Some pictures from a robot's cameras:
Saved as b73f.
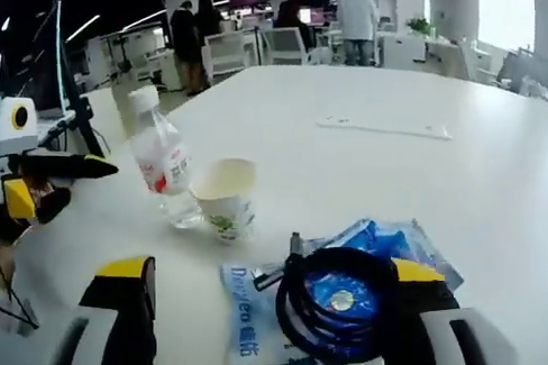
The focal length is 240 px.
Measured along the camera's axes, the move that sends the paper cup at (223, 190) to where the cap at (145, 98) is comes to 78 millimetres to the left, 92 millimetres up and 19 millimetres back.
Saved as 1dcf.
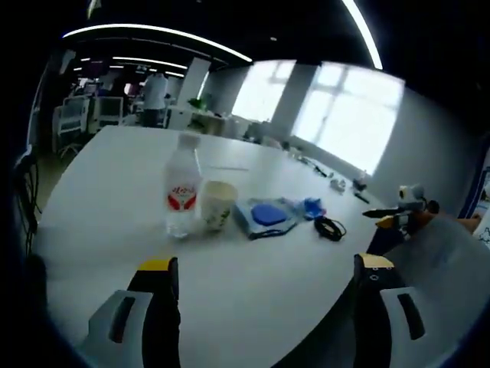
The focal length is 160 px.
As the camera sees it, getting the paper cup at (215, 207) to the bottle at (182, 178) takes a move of 30 millimetres to the left, 47 millimetres up and 66 millimetres back.
